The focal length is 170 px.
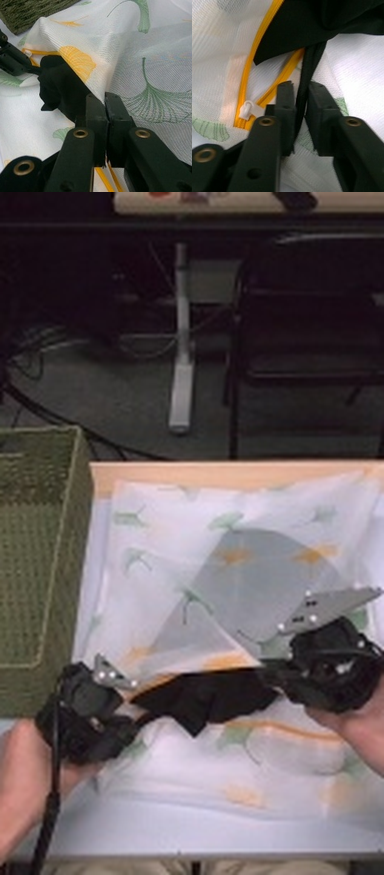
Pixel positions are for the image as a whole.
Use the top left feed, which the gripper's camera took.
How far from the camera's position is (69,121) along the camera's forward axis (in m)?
0.218

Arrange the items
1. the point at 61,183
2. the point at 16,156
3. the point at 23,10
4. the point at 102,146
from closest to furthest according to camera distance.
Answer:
1. the point at 61,183
2. the point at 102,146
3. the point at 16,156
4. the point at 23,10

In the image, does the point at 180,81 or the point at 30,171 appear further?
the point at 180,81

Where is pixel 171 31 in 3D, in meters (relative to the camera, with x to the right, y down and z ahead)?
(0.118, -0.101, 0.277)

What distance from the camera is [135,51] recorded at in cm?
25.8

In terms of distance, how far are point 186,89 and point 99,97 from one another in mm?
166

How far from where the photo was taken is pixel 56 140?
0.680ft

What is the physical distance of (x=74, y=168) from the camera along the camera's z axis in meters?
0.054

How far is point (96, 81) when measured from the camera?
12.6 centimetres

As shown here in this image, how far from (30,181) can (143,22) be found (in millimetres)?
290

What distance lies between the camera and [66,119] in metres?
0.219

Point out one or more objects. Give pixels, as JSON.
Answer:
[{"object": "mesh", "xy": [177, 60]}]

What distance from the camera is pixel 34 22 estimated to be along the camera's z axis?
11.03 inches

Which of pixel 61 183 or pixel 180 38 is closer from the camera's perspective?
pixel 61 183

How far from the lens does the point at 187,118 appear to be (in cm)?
21.1

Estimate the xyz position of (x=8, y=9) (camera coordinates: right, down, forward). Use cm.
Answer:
(-12.9, -12.8, 24.8)

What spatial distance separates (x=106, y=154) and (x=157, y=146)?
2.8 cm

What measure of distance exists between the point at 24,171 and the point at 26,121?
177 millimetres
